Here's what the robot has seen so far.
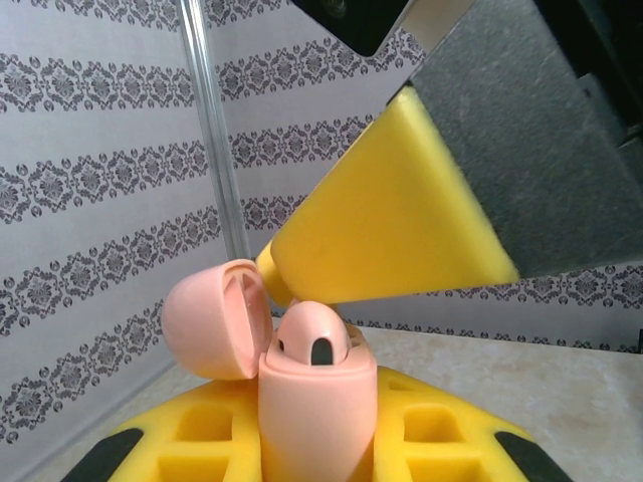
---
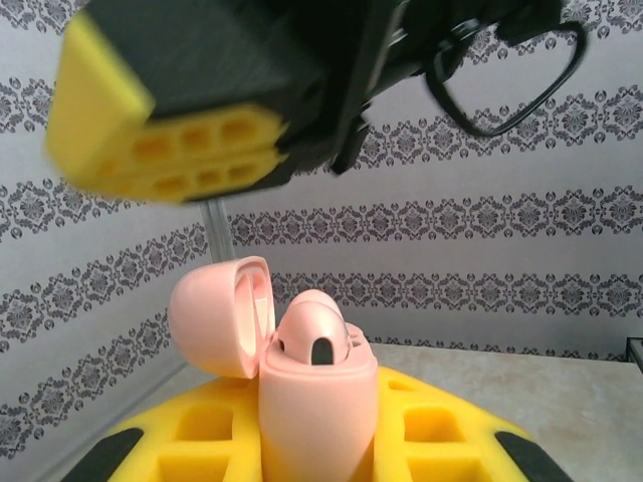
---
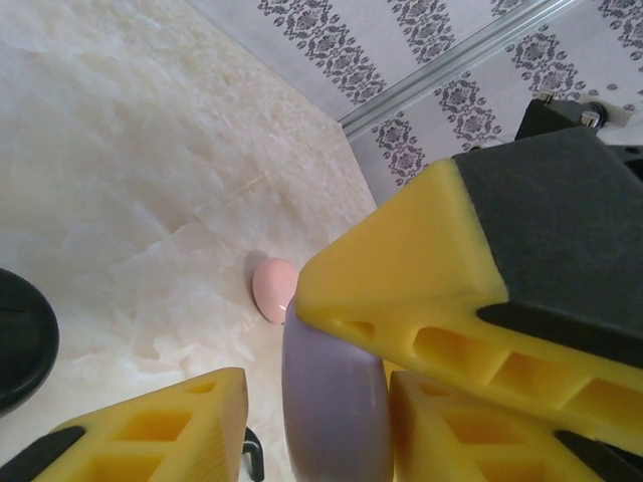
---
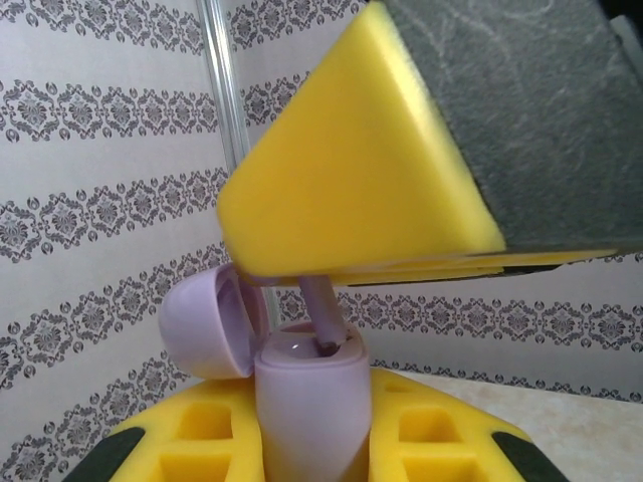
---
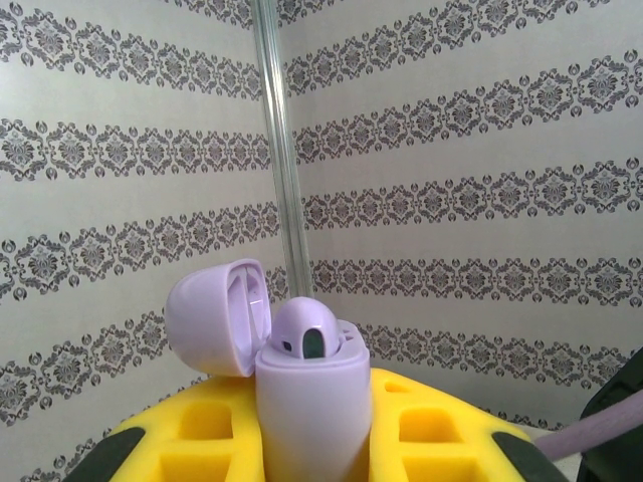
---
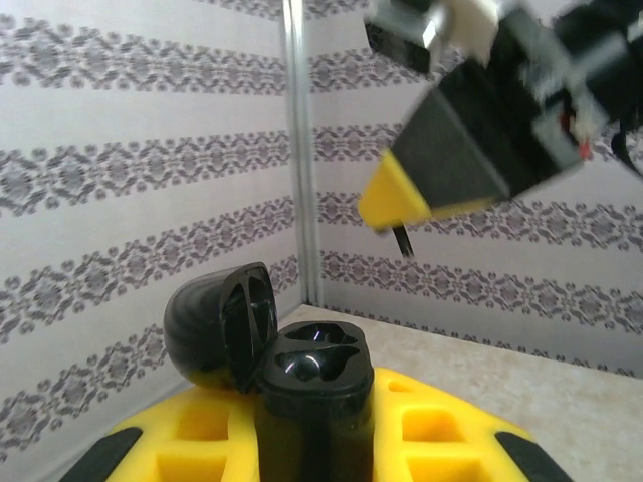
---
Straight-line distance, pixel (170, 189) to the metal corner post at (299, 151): 31.7cm.
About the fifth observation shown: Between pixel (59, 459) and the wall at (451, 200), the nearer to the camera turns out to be pixel (59, 459).
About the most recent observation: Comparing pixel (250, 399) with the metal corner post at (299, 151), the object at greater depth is the metal corner post at (299, 151).
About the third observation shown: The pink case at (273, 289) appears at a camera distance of 26.3cm.
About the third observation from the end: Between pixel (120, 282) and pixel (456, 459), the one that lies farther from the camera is pixel (120, 282).
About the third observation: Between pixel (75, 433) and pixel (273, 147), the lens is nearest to pixel (75, 433).
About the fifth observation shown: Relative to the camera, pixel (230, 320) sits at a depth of 6.6cm.
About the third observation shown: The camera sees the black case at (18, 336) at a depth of 12.1cm.
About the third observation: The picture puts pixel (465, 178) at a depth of 6.7cm.
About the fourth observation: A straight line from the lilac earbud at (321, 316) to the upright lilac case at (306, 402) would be 1.6cm long.
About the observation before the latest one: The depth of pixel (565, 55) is 52.7cm.
